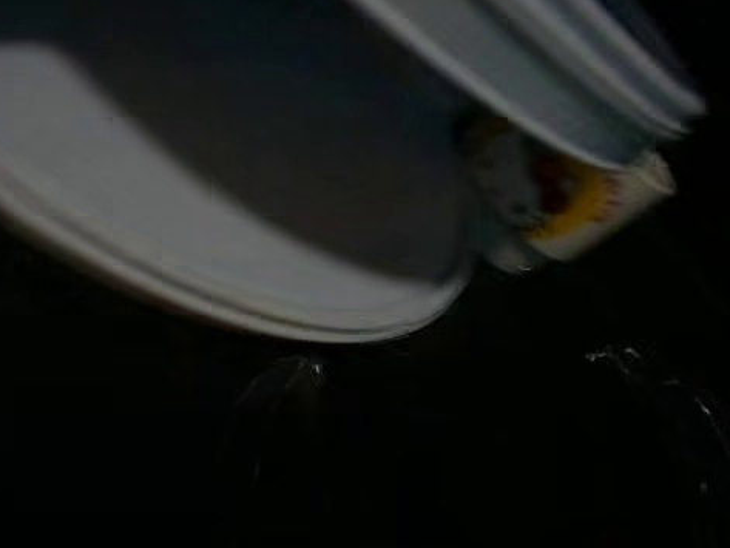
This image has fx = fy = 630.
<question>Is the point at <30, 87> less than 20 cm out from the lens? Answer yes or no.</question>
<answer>Yes</answer>
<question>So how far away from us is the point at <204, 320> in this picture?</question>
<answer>16.8 cm</answer>
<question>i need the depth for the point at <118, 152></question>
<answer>17.2 cm</answer>
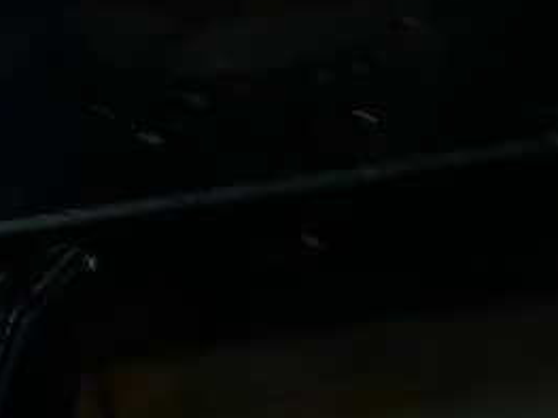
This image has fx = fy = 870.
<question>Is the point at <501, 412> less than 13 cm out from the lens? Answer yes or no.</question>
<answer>No</answer>
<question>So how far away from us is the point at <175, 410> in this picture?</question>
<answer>24.5 cm</answer>
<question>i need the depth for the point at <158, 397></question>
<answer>24.2 cm</answer>
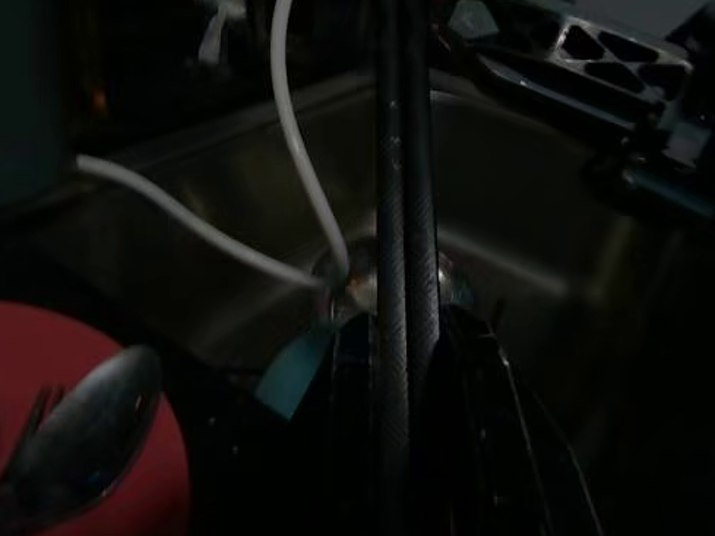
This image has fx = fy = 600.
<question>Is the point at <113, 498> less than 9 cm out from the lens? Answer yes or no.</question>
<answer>No</answer>
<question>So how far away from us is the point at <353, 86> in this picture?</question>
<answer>64.0 cm</answer>
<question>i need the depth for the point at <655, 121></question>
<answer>14.9 cm</answer>
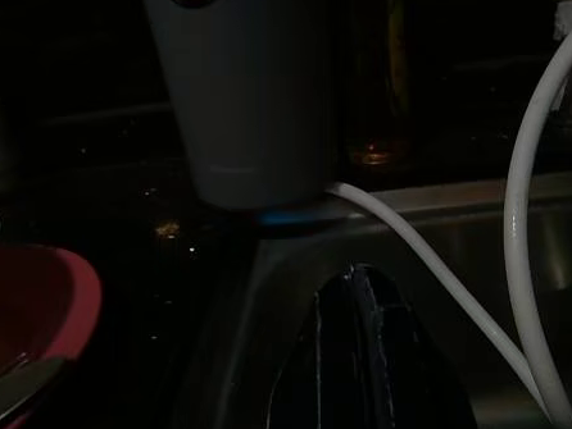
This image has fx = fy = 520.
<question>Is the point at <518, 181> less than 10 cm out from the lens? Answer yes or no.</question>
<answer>No</answer>
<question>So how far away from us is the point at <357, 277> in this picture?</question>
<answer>9.4 cm</answer>
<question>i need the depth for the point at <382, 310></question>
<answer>8.4 cm</answer>
